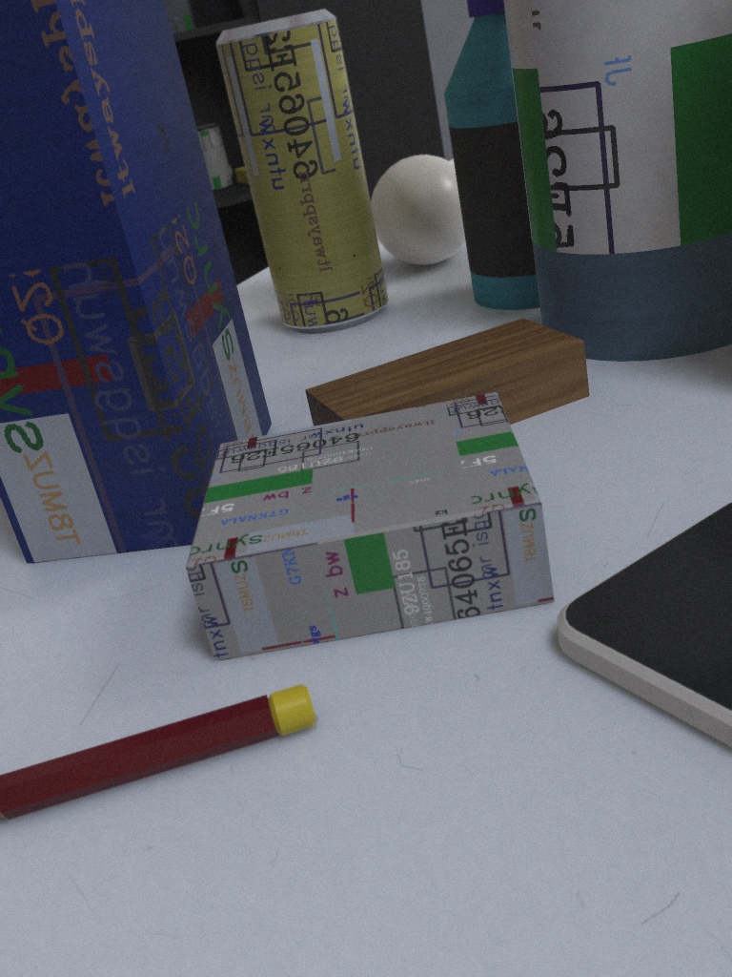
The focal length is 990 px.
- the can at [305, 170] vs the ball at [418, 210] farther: the ball
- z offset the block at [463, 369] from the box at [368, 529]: 10.3 cm
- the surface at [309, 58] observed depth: 41.2 cm
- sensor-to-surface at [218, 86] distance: 204.2 cm
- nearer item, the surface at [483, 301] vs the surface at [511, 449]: the surface at [511, 449]
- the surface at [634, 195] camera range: 33.3 cm
